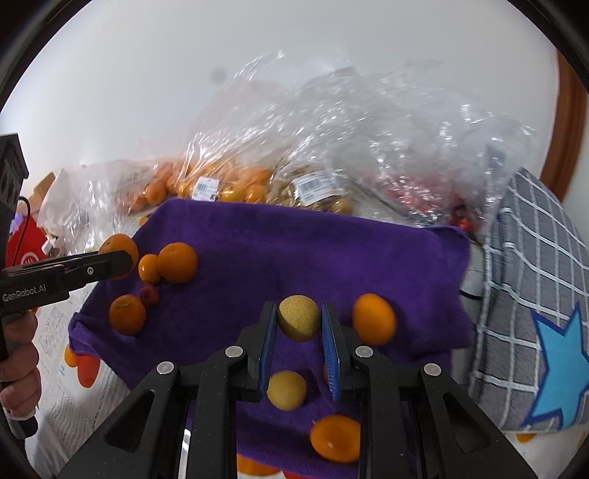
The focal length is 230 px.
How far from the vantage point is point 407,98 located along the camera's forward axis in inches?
7.02

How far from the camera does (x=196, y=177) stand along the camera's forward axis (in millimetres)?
316

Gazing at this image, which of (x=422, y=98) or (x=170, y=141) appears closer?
(x=422, y=98)

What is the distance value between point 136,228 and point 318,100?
33.7 cm

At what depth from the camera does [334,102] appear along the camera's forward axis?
0.803 feet

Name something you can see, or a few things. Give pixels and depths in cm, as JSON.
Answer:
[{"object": "small dark red fruit", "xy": [149, 295], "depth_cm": 18.7}, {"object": "small yellow-brown speckled fruit", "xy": [298, 318], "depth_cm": 11.1}]

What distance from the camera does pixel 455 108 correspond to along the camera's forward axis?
137mm

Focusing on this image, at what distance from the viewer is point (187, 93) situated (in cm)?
29.5

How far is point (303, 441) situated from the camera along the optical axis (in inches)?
4.40

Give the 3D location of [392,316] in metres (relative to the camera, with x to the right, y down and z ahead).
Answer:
(0.066, 0.046, 0.146)

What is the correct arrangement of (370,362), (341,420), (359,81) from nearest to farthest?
(370,362) < (341,420) < (359,81)

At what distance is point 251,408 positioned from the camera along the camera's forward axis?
0.131m

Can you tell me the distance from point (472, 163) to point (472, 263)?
0.111 m

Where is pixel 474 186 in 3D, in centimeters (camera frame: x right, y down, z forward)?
(17.8, -6.4, 17.2)

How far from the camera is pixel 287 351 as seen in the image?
161mm

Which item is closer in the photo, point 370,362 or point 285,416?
point 370,362

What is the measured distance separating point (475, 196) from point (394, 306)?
0.472 ft

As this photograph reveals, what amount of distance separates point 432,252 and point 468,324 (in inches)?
3.12
